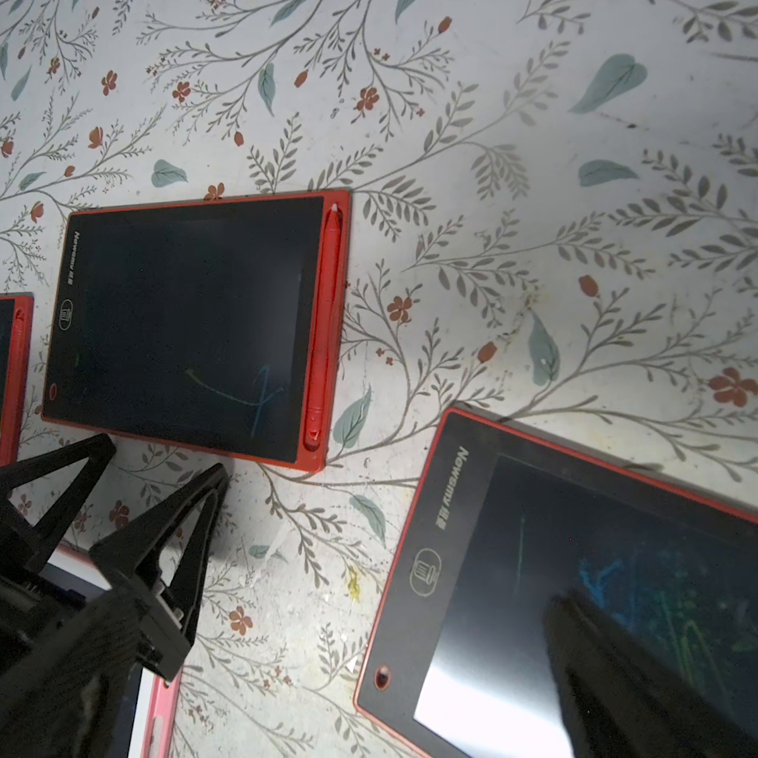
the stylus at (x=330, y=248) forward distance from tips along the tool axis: 17 cm.
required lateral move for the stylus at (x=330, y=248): Left.
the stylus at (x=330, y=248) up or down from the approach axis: Up.
